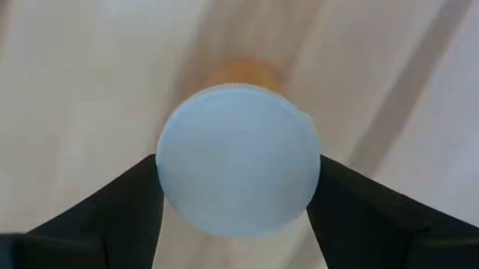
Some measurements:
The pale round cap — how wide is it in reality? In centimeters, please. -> 4.1 centimeters
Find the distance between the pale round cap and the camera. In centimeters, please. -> 8.4 centimeters
